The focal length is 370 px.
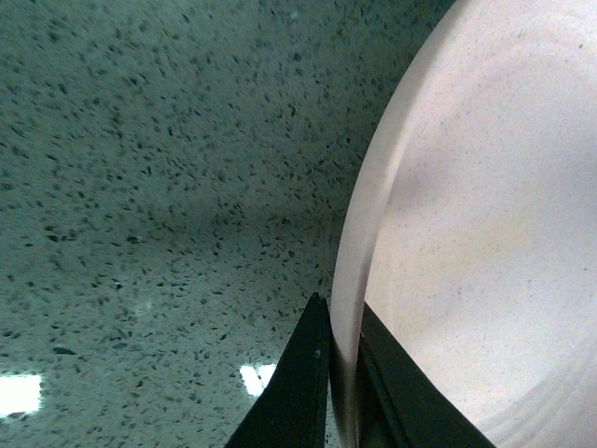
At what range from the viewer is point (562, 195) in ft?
0.485

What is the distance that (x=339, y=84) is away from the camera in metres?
0.132

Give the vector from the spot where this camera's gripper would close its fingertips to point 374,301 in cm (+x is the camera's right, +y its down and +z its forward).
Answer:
(1.6, 0.3, 2.2)

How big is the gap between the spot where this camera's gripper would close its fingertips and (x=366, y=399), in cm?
3.4

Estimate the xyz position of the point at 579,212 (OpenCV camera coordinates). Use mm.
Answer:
(118, -7, 154)

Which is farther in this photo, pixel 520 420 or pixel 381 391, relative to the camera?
pixel 520 420

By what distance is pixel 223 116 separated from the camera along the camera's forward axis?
12.2 cm

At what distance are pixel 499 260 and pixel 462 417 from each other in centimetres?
9.7

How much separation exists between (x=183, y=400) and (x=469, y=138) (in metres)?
0.133

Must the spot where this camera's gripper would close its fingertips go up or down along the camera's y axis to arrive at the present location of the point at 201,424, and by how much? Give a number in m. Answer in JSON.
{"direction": "down", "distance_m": 0.049}

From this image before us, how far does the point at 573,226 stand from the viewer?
155mm

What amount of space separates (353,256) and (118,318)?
86 millimetres

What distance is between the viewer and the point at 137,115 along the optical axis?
0.115m

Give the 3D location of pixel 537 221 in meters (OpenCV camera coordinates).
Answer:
(0.095, -0.003, 0.146)

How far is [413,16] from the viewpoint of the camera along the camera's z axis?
13.7 cm

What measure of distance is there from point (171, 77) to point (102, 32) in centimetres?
2.2

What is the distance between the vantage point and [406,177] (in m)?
0.117

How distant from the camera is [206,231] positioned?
4.94 inches

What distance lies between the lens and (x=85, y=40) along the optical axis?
0.109 metres

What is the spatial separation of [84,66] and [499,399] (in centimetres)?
20.0

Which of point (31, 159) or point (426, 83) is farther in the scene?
point (31, 159)

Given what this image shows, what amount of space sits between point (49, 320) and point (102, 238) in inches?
1.19

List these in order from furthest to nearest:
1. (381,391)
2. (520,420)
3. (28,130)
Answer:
(520,420) > (28,130) > (381,391)

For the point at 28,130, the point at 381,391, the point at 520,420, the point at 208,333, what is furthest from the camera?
the point at 520,420

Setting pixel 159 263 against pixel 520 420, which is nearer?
pixel 159 263

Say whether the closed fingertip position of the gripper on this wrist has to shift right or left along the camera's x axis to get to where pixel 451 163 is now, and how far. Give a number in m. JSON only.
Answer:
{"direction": "right", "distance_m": 0.042}

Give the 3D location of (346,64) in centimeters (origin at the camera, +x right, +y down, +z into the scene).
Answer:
(1.7, -5.9, 13.2)
